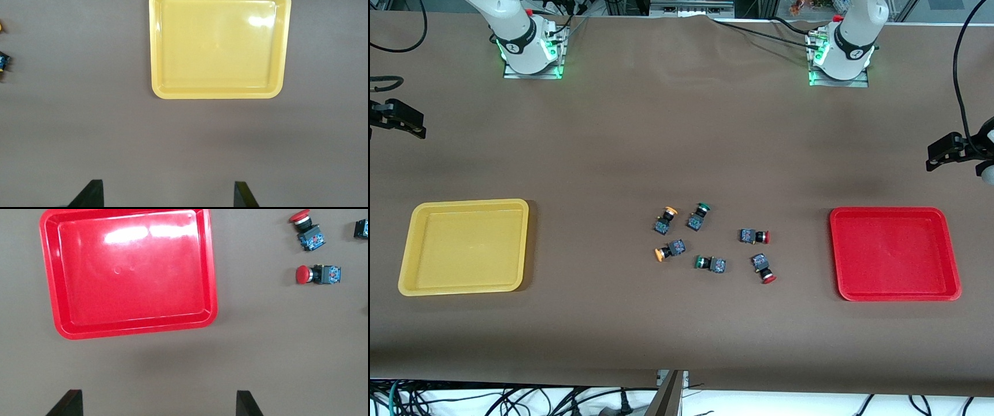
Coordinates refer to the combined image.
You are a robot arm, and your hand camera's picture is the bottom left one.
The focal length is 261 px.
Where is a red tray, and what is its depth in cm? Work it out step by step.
Location: (130, 267)
Opposite edges: (46, 274), (213, 259)
Apparent size = √((213 − 46)² + (274 − 259)²) = 168 px
Real size ≈ 33.0 cm
Distance from the camera = focal length × real size / apparent size = 261 × 33.0 / 168 = 51.3 cm
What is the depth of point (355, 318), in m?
0.557
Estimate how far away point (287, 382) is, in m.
0.573
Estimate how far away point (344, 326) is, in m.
0.559
